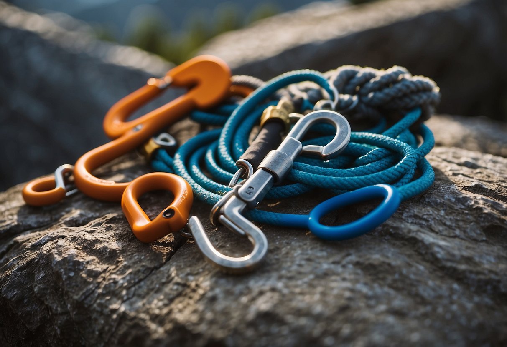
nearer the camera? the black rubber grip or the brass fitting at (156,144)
The black rubber grip.
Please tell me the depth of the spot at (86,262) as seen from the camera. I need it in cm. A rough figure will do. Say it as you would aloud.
Thirty-nine centimetres.
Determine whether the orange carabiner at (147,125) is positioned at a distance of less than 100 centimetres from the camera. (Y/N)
Y.
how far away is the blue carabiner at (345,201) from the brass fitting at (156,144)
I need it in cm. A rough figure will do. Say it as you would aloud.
Twenty centimetres.
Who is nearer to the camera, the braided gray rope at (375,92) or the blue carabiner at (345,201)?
The blue carabiner.
